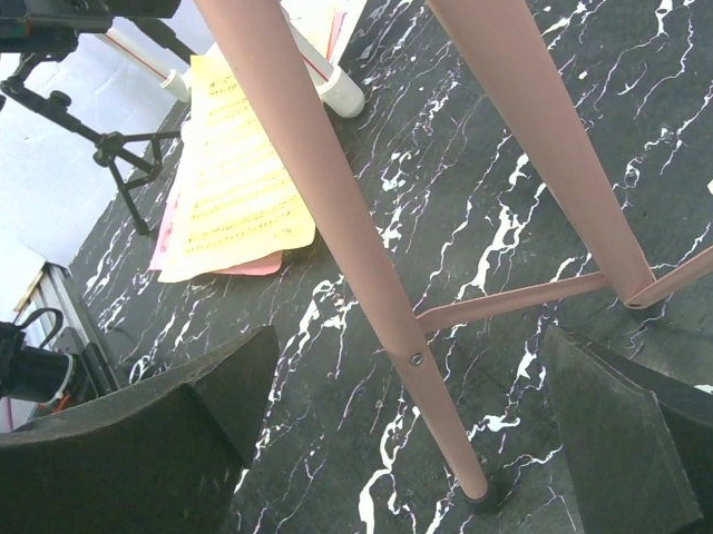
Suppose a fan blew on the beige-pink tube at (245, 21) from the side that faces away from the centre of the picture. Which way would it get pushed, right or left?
right
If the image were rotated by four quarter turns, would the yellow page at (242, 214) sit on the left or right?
left
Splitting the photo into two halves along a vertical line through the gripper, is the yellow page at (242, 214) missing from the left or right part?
right
